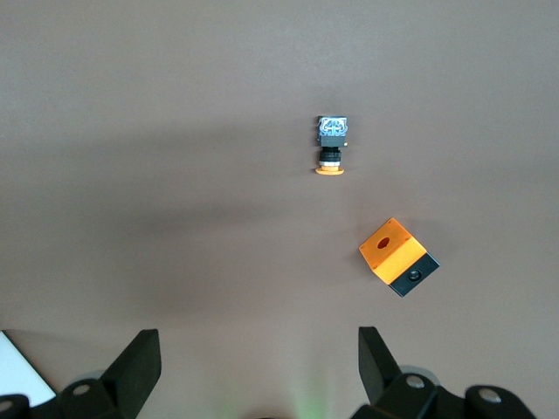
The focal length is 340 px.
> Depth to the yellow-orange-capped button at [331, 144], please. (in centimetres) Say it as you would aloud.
forty-four centimetres
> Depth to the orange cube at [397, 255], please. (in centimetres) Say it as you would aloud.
forty-five centimetres
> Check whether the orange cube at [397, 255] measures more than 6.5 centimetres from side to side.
yes
